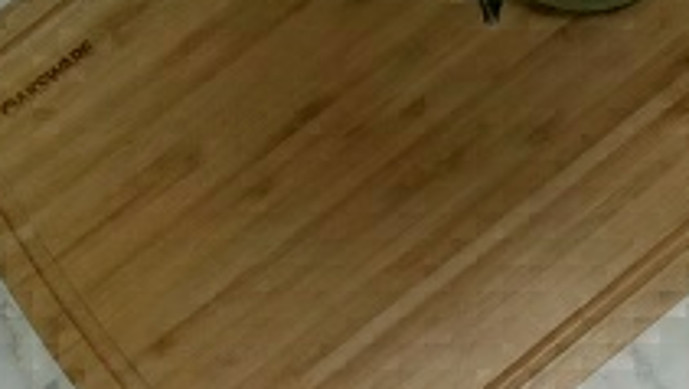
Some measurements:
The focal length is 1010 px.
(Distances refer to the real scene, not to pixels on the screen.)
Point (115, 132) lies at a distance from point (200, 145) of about 4.0 cm.
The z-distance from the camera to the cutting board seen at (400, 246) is 44.3 cm.
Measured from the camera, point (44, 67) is 48.4 cm away.
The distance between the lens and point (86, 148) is 47.2 cm.
